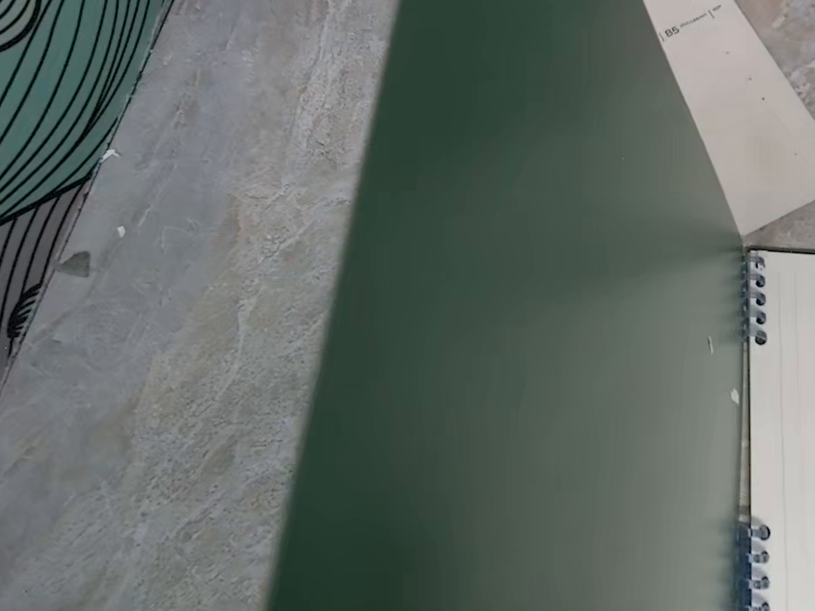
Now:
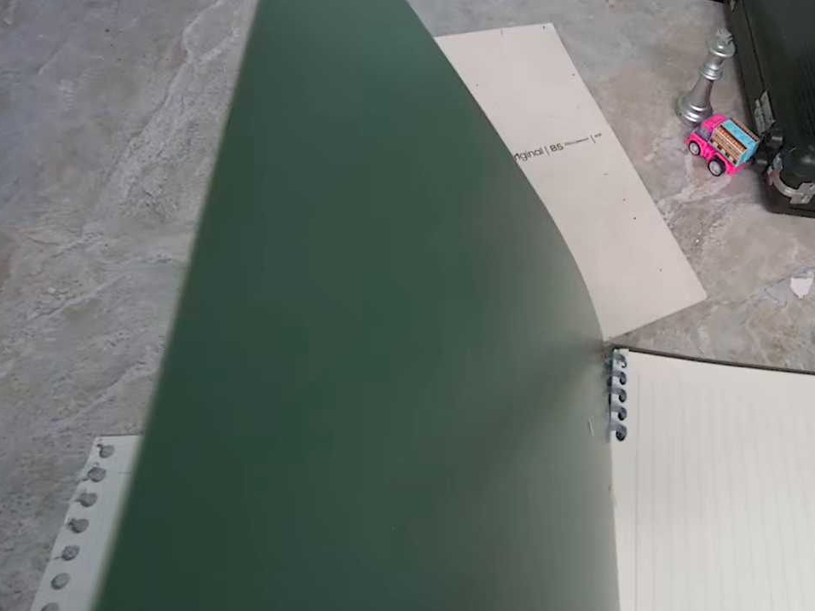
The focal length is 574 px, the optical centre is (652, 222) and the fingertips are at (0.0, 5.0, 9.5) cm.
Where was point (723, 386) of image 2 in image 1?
out of view
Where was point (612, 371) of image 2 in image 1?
[749, 273]
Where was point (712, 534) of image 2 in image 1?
out of view
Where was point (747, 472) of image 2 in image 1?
out of view
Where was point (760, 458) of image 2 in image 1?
out of view
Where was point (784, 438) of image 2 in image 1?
out of view
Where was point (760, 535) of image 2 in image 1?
out of view
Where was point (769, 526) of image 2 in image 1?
out of view
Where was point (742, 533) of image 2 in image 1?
out of view
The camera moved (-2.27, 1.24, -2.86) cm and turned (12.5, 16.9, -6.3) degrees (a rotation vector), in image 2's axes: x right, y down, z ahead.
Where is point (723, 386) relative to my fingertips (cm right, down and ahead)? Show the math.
Same point in image 1: out of view, so can't triangulate
Depth: about 34.9 cm
Right of the camera: about 4.3 cm
Down from the camera: about 9.4 cm
From the fingertips = (right, down, depth) - fingertips = (4.3, 9.4, 34.9) - (0.0, 5.0, 9.5) = (4.3, 4.4, 25.4) cm
Between the fingers? no
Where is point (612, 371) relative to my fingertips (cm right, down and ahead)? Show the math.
Same point in image 1: (749, 273)
Lens distortion: small
With the camera's turn undone = (749, 273) rotated by (-12.5, -16.9, 6.3) degrees = (565, 405)
Parallax in x = 565 - 612 = -47 px
Pixels from centre = 565 - 652 = -87 px
Depth = (focal length * move right - pixels from centre * move ahead) / parallax = (574 * (-2.27) - (-87) * (-2.86)) / (-47) = (-1302.98 - 248.82) / (-47) = -1551.8 / (-47) = 33.0 cm
Right of the camera: about -2.3 cm
Down from the camera: about 8.0 cm
From the fingertips = (right, down, depth) - fingertips = (-2.3, 8.0, 33.0) - (0.0, 5.0, 9.5) = (-2.3, 3.0, 23.5) cm
Between the fingers? no
